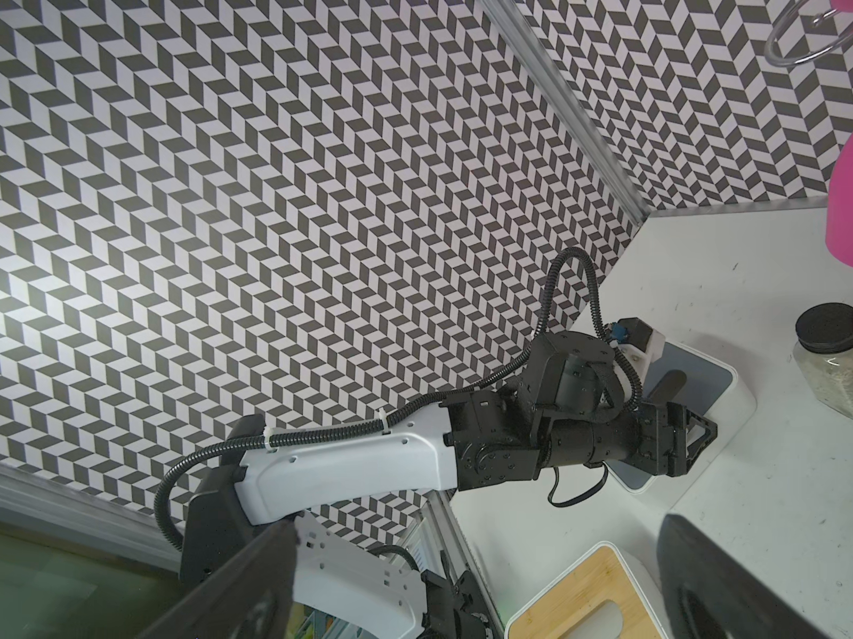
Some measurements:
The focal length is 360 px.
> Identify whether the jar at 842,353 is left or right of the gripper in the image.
Hmm, right.
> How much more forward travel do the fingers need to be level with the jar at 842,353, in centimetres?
Something like 19.7 cm.
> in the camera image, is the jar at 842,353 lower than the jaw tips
No.
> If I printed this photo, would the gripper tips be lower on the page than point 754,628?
No.
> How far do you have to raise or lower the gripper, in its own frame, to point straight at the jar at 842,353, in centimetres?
Go 6.0 cm down.
